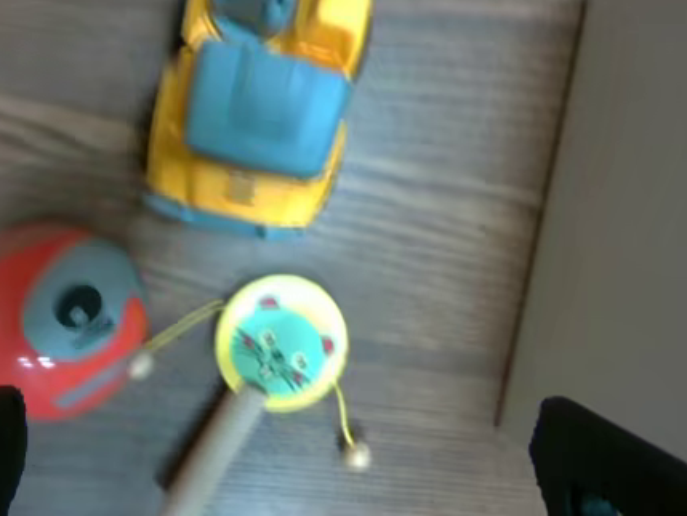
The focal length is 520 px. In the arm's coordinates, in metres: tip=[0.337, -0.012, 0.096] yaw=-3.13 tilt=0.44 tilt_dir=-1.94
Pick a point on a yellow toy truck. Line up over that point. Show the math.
Yellow toy truck: at (245, 138)
Where the gripper would land: (233, 306)
Gap right in the image ~ -0.002 m
Gap up in the image ~ 0.055 m
Image right, in the arm's axes = (cos(yaw), sin(yaw)) = (cos(-3.13), sin(-3.13)) = (-1.000, -0.012)
Image up, in the arm's axes = (-sin(yaw), cos(yaw)) = (0.012, -1.000)
Move = gap right * image right + gap up * image up = -0.002 * (-1.000, -0.012) + 0.055 * (0.012, -1.000) = (0.003, -0.055) m
Target = tip + move = (0.337, -0.012) + (0.003, -0.055) = (0.340, -0.067) m
Length of the move = sqrt(0.003**2 + (-0.055)**2) = 0.055 m
Lined up already (within 0.02 m)? 0.055 >= 0.02, so no
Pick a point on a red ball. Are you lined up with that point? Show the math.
Red ball: at (44, 305)
Where the gripper would land: (233, 306)
Gap right in the image ~ -0.054 m
Gap up in the image ~ 0.011 m
Image right, in the arm's axes = (cos(yaw), sin(yaw)) = (cos(-3.13), sin(-3.13)) = (-1.000, -0.012)
Image up, in the arm's axes = (-sin(yaw), cos(yaw)) = (0.012, -1.000)
Move = gap right * image right + gap up * image up = -0.054 * (-1.000, -0.012) + 0.011 * (0.012, -1.000) = (0.054, -0.010) m
Target = tip + move = (0.337, -0.012) + (0.054, -0.010) = (0.391, -0.022) m
Length of the move = sqrt(0.054**2 + (-0.010)**2) = 0.055 m
Lined up (within 0.02 m)? 0.055 >= 0.02, so no
